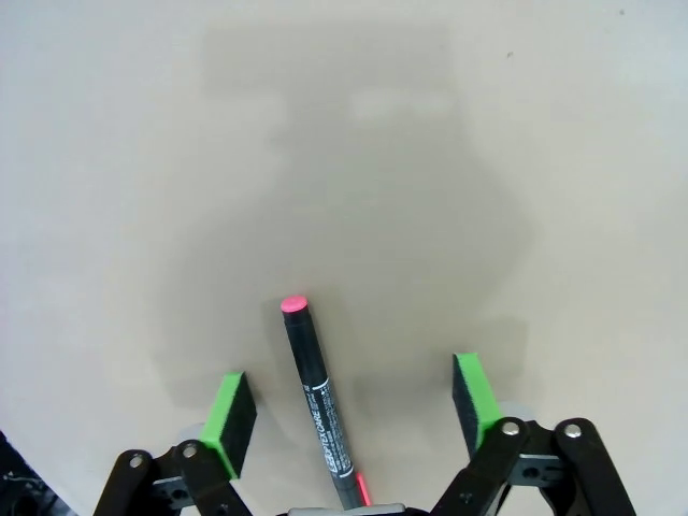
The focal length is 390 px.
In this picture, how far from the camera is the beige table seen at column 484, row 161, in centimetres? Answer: 12.1 centimetres
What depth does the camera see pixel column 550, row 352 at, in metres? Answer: 0.147 metres
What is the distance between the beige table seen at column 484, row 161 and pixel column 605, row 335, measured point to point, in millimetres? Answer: 98 millimetres
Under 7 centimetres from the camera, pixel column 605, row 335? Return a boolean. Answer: false
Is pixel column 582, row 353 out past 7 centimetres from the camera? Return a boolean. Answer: true
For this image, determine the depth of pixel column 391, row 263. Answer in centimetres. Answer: 13.4 centimetres
